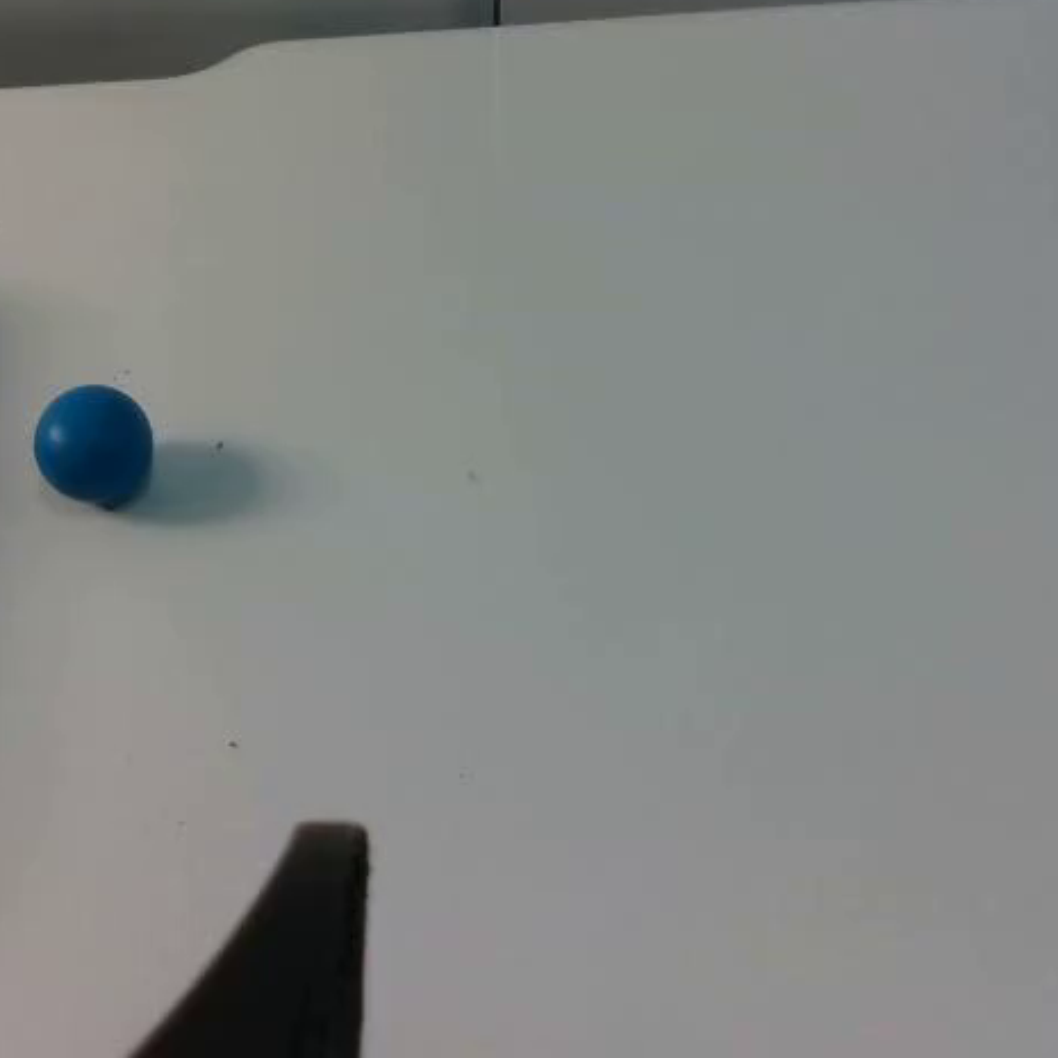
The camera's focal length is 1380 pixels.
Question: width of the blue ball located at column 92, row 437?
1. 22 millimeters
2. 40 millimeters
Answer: 2. 40 millimeters

